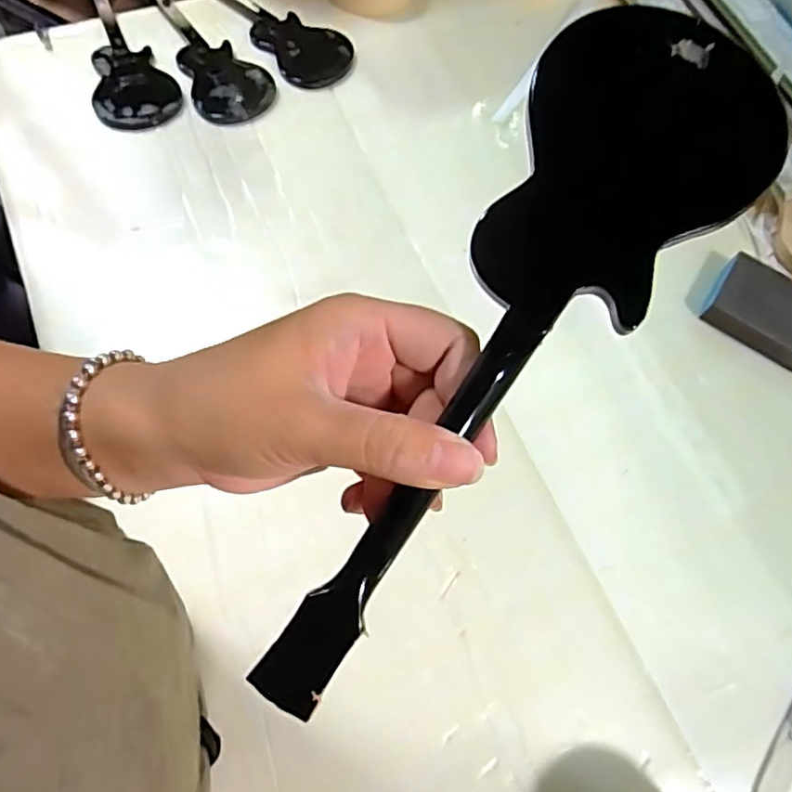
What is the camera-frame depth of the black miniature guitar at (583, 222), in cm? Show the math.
Edges: (772, 77), (247, 683)
Actual size parallel to the image plane: about 24.9 cm
Size in pixels = sqrt((772 - 247)^2 + (683 - 77)^2) = 802 px
Focal length: about 630 px
Depth = focal length * actual size / size in pixels = 630 * 24.9 / 802 = 19.6 cm
